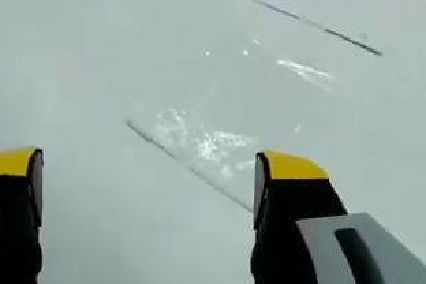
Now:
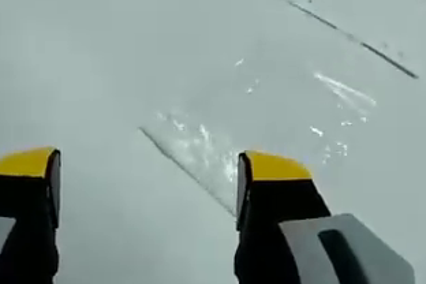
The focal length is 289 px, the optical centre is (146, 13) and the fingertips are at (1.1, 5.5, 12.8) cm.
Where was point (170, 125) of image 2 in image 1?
[150, 115]
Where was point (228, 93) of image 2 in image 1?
[202, 84]
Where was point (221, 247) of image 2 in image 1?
[213, 227]
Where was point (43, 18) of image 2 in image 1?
[27, 33]
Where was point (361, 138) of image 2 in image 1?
[335, 116]
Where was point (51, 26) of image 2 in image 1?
[35, 40]
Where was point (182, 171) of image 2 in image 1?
[163, 153]
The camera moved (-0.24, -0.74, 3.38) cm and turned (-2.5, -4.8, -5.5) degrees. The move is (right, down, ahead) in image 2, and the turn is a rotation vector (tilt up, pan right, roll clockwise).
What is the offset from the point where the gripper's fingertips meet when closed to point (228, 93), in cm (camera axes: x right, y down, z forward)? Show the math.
Same point in image 1: (202, 84)
Lens distortion: too large to triangulate
Depth ≈ 27.6 cm
Right of the camera ≈ 8.4 cm
Down from the camera ≈ 8.1 cm
Offset = (right, down, depth) - fingertips = (8.4, 8.1, 27.6) - (1.1, 5.5, 12.8) = (7.3, 2.6, 14.8) cm
If I closed now, would that point be between the fingertips? no
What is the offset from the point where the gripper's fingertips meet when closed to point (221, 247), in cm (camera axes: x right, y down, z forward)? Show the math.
Same point in image 1: (213, 227)
Lens distortion: too large to triangulate
Depth ≈ 14.8 cm
Right of the camera ≈ 5.3 cm
Down from the camera ≈ 16.5 cm
Offset = (right, down, depth) - fingertips = (5.3, 16.5, 14.8) - (1.1, 5.5, 12.8) = (4.2, 11.0, 2.0) cm
If I closed now, would that point be between the fingertips? no
